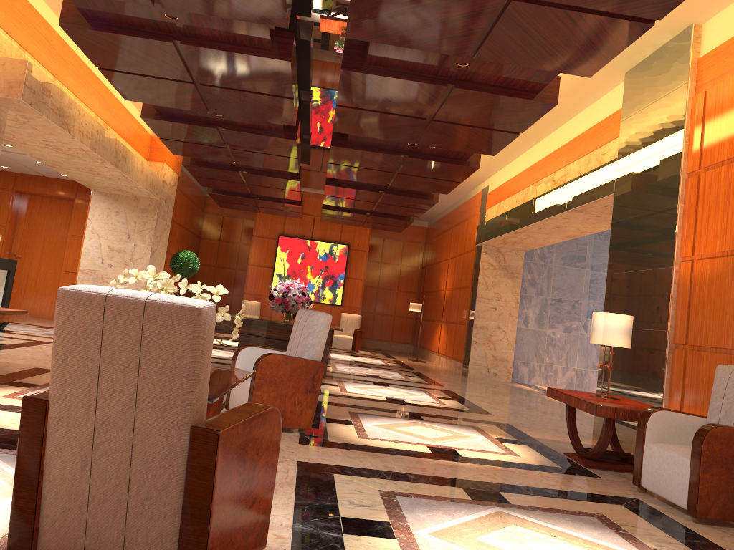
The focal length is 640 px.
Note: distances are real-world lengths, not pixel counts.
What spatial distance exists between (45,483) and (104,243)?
11.2 m

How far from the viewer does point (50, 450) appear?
2.12 meters

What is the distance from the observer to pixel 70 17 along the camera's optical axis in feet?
19.4

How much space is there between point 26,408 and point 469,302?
39.1 ft

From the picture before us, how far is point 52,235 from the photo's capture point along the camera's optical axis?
14.1 m

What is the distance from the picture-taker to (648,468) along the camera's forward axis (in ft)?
14.2

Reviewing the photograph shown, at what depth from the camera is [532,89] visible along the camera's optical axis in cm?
624

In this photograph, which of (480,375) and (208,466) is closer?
(208,466)

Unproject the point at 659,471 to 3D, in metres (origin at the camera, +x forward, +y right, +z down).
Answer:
(4.18, 1.93, 1.46)

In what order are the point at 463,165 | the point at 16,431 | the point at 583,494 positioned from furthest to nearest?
the point at 463,165, the point at 583,494, the point at 16,431

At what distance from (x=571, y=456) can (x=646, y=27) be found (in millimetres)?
3469

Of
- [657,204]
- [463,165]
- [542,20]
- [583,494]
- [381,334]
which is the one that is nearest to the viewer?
[583,494]

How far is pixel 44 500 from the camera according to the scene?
2126 millimetres

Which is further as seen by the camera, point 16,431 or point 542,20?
point 542,20

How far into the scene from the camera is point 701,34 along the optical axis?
6.15 m

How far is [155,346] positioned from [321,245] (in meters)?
15.6

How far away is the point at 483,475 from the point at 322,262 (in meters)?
13.4

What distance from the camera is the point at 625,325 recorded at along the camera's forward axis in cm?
543

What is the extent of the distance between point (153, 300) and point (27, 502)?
826mm

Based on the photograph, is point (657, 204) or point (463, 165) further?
point (463, 165)

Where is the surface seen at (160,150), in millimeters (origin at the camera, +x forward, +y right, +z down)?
(12762, -4155, -2003)

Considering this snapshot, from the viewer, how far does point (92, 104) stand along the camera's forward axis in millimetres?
9450

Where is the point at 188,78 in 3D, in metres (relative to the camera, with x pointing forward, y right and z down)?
(6.91, -1.95, -1.87)
